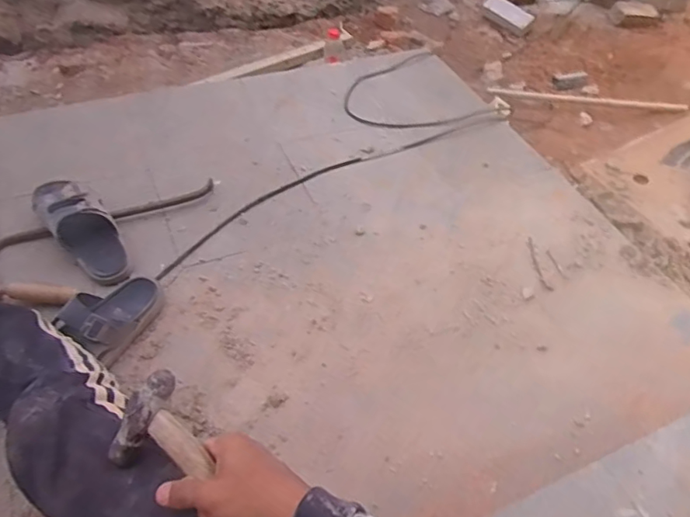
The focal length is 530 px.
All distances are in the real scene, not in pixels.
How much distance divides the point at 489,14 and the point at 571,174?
106.2 centimetres

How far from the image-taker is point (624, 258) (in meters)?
1.106

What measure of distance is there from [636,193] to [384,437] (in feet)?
3.209

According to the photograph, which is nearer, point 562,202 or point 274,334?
point 274,334

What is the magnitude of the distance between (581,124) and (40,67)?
1725 mm

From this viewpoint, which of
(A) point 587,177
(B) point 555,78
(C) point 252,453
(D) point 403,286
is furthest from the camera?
(B) point 555,78

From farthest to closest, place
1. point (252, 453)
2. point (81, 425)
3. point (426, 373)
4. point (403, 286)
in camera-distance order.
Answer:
1. point (403, 286)
2. point (426, 373)
3. point (81, 425)
4. point (252, 453)

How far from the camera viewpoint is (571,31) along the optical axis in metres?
2.026

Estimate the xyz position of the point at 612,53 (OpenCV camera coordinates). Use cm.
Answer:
(97.1, -74.6, 191.5)

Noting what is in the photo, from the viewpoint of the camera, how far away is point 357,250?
41.61 inches

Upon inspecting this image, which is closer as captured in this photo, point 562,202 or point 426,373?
point 426,373

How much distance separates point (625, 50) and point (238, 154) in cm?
152.9

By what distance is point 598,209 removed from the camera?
1247 mm

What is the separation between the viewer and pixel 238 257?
1.022 meters

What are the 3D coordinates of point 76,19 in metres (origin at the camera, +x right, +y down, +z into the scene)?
(-1.179, -1.048, 2.281)

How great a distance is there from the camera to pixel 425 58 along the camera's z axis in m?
1.592

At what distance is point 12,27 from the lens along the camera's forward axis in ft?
7.264

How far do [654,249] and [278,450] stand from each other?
90.0 centimetres

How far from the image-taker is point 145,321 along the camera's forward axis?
0.878 m

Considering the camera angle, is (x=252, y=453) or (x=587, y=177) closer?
(x=252, y=453)

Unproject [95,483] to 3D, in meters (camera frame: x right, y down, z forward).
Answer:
(-0.232, 0.209, 0.487)

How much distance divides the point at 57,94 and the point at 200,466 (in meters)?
1.550

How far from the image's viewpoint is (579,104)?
171.5cm
